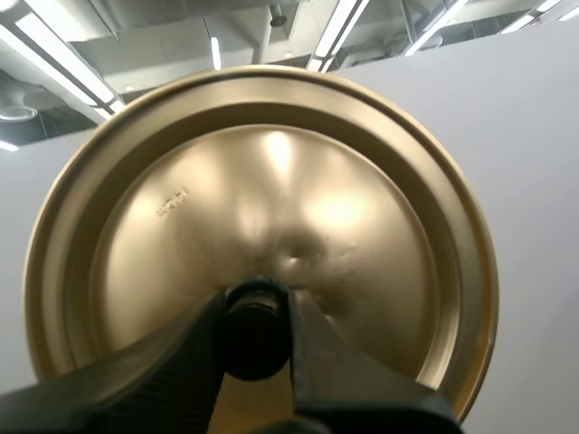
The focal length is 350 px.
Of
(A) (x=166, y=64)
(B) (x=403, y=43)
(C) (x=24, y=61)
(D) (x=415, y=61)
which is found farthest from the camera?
(B) (x=403, y=43)

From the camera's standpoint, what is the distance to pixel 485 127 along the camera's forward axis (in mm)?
392

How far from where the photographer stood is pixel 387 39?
218.6cm

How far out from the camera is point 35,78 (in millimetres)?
1472

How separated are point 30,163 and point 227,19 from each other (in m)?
1.50

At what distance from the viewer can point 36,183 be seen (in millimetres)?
335

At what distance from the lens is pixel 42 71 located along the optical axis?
140.7 centimetres

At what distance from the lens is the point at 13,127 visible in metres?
1.82

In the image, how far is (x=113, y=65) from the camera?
1672 millimetres

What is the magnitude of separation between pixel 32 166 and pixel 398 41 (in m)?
2.34

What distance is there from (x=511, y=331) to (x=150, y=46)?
70.21 inches

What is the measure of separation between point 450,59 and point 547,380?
40.7 centimetres

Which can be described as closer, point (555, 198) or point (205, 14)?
point (555, 198)

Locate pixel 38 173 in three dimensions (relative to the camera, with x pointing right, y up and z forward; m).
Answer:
(-0.249, 0.042, 0.336)

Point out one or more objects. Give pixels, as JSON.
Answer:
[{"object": "gold lid", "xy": [272, 181]}]

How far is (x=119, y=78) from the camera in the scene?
1.77 m

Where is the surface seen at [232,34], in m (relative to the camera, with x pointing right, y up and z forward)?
(-0.309, 0.878, 1.689)
